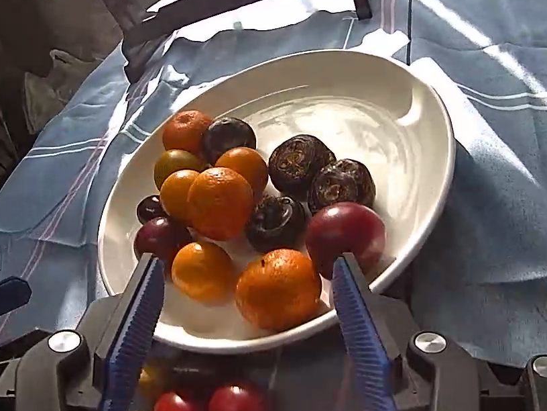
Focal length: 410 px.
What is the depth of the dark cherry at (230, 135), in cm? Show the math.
Real size ≈ 4.1 cm
Endpoints: (201, 147), (250, 127)
Size in pixels = √((250 - 201)² + (147 - 127)²) = 53 px
Depth = focal length × real size / size in pixels = 410 × 4.1 / 53 = 31.7 cm
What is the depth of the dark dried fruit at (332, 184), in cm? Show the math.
Real size ≈ 3.8 cm
Endpoints: (310, 187), (373, 181)
Size in pixels = √((373 - 310)² + (187 - 181)²) = 63 px
Depth = focal length × real size / size in pixels = 410 × 3.8 / 63 = 24.7 cm
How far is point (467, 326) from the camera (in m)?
0.164
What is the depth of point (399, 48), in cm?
35.5
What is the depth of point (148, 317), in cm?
10.2
